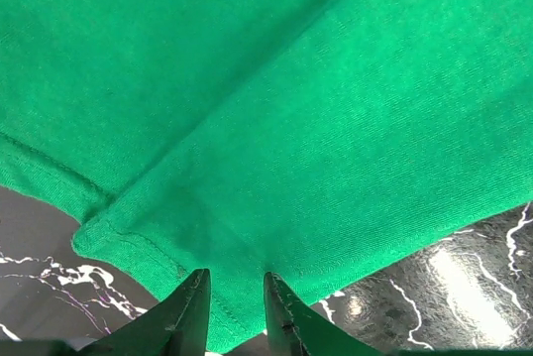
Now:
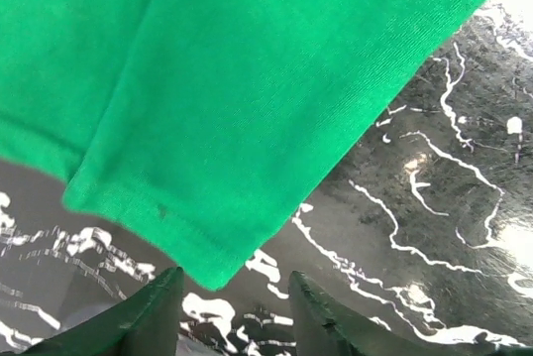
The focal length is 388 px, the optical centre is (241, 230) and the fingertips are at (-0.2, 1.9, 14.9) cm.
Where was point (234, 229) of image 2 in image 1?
[251, 306]
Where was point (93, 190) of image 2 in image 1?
[112, 239]
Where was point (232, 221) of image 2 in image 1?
[252, 299]
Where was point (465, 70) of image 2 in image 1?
out of view
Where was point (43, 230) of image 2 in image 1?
[31, 257]
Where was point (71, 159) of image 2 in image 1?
[94, 202]
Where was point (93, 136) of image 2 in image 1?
[129, 186]
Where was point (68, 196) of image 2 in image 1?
[81, 238]
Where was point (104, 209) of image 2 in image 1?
[117, 256]
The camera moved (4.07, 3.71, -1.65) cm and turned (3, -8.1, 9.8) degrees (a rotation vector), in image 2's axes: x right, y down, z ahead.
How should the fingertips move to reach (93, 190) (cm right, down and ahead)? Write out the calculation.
Same point in image 1: (112, 239)
Lens distortion: small
With the camera's turn undone = (112, 239) rotated by (-3, 8.1, -9.8) degrees = (175, 275)
Disparity in y = 275 - 190 = 85 px
Pixels from centre = 275 - 230 = 45 px
Depth = (focal length × move down - pixels from centre × move ahead) / disparity = (388 × 3.71 - 45 × (-1.65)) / 85 = (1439.48 - (-74.25)) / 85 = 1513.73 / 85 = 17.8 cm
Right of the camera = (x - centre x) × depth / focal length = (93 - 241) × 17.8 / 388 = -6.8 cm
Down from the camera = (y - centre y) × depth / focal length = (190 - 230) × 17.8 / 388 = -1.8 cm
From the fingertips = (right, down, depth) - fingertips = (-6.8, -1.8, 17.8) - (-0.2, 1.9, 14.9) = (-6.6, -3.7, 2.9) cm
Would closing now pinch that exact spot? no
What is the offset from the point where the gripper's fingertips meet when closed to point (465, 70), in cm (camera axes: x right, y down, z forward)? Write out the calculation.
Same point in image 1: out of view, so can't triangulate
Depth by eye ≈ 13.2 cm
Right of the camera = (x - centre x) × depth / focal length = (465 - 241) × 13.2 / 388 = 7.6 cm
Down from the camera = (y - centre y) × depth / focal length = (70 - 230) × 13.2 / 388 = -5.4 cm
From the fingertips = (right, down, depth) - fingertips = (7.6, -5.4, 13.2) - (-0.2, 1.9, 14.9) = (7.8, -7.3, -1.7) cm
Would closing now pinch that exact spot? no
